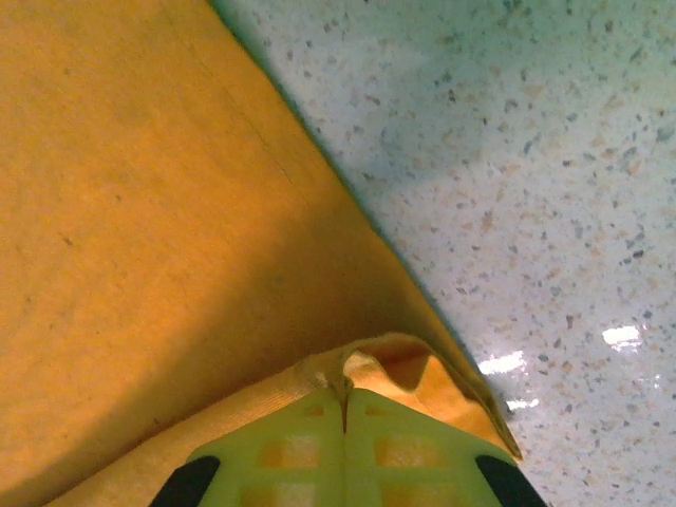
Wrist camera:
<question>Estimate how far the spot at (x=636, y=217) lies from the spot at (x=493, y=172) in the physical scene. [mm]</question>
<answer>My estimate is 42 millimeters.</answer>
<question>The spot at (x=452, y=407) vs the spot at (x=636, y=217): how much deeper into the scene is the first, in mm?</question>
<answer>That's about 20 millimeters.</answer>
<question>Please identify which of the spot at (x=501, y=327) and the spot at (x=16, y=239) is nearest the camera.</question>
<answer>The spot at (x=501, y=327) is closer.</answer>
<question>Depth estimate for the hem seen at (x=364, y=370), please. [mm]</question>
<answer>About 117 millimeters.</answer>
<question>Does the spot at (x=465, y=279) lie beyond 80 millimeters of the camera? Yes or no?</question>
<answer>yes</answer>
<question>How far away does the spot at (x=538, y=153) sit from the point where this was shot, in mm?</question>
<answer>Around 116 millimeters.</answer>
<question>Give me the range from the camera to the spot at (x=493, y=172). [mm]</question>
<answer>I'd say 120 millimeters.</answer>
